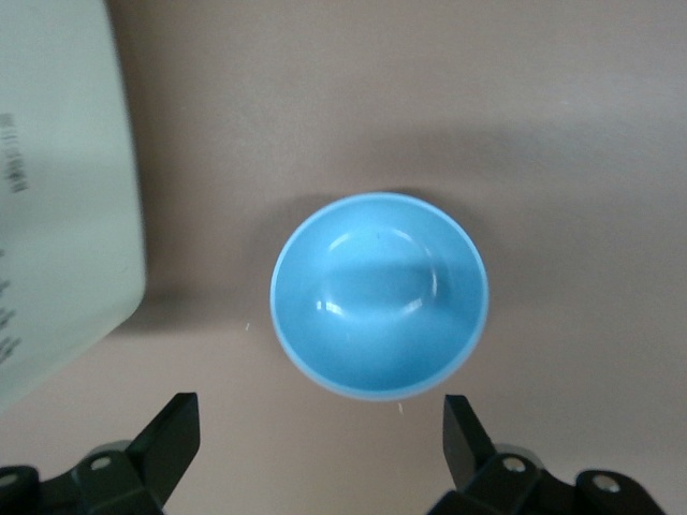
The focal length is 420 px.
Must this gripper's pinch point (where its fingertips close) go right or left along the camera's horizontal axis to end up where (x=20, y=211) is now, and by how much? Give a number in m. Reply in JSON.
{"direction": "left", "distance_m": 0.128}

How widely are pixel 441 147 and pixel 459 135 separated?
0.047ft

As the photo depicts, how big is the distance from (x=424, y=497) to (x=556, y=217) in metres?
0.258

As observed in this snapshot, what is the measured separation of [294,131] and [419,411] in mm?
237

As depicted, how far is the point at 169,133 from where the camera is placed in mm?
283

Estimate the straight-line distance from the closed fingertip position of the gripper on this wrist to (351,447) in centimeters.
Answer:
20.6

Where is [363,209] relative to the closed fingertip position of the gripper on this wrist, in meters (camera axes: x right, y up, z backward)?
(0.021, 0.097, -0.109)

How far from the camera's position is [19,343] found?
0.176 m

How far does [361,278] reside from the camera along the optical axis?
0.303 metres

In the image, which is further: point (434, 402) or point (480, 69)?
point (434, 402)

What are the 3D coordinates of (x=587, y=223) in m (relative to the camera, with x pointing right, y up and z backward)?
(0.173, 0.028, -0.296)

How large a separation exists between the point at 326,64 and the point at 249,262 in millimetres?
146

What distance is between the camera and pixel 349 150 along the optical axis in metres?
0.285

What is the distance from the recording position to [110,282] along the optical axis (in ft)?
0.789

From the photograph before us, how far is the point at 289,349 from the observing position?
265mm

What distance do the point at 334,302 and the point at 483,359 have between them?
127 millimetres

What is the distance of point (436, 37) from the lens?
26.6 centimetres

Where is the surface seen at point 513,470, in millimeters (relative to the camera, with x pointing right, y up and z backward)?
(41, -51, -101)

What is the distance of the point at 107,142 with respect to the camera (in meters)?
0.235

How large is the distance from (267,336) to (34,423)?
214mm

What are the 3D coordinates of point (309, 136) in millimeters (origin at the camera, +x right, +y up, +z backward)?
(-25, 85, -283)

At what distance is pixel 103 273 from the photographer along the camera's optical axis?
0.234 m

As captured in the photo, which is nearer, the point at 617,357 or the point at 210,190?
the point at 210,190

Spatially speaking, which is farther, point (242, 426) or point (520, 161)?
point (242, 426)

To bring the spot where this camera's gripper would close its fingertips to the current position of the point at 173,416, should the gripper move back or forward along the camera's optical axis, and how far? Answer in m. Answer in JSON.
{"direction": "back", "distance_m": 0.034}
